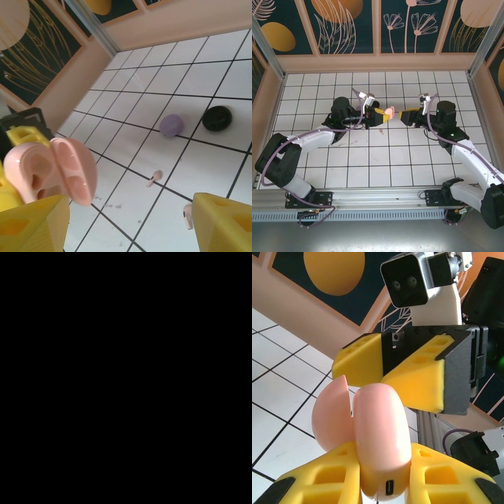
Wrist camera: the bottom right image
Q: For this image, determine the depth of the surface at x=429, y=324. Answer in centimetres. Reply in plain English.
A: Looks like 18.4 cm.
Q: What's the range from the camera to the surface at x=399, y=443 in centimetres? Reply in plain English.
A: I'd estimate 7.0 cm.
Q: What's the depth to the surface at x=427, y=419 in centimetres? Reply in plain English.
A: The camera is 67.6 cm from the surface at x=427, y=419.
